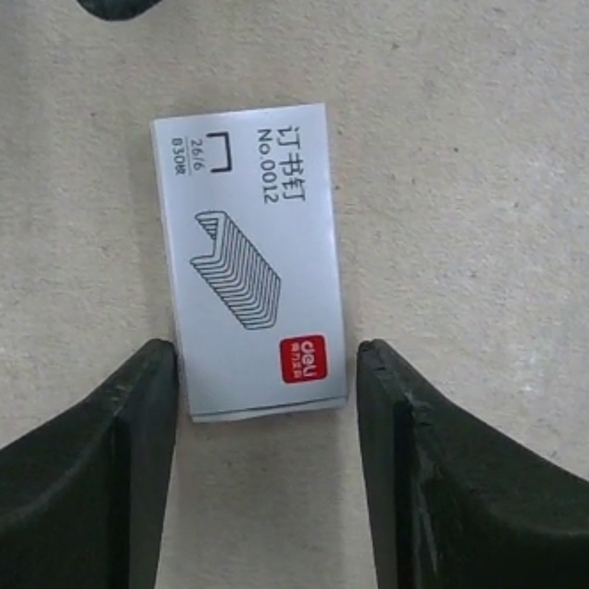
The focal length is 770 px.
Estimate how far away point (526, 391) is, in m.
0.162
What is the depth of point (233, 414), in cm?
14.3
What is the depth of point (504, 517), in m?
0.064
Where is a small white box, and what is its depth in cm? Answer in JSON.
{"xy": [242, 160], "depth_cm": 13.5}
